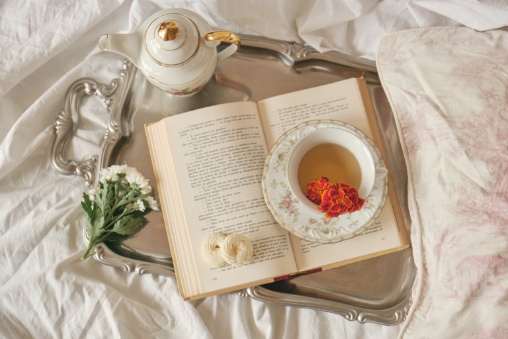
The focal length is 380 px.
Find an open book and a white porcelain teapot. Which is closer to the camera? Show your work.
Open book: pixel (235, 191), depth ≈ 44.5 cm
White porcelain teapot: pixel (174, 50), depth ≈ 38.0 cm
Compare the depths: 38.0 < 44.5
Closer: white porcelain teapot
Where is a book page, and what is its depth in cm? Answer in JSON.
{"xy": [350, 114], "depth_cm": 46.7}
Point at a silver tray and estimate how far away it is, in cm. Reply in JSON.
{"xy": [233, 85], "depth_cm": 49.2}
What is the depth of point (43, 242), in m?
0.470
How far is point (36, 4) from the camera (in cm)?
48.4
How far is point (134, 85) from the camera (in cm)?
49.4
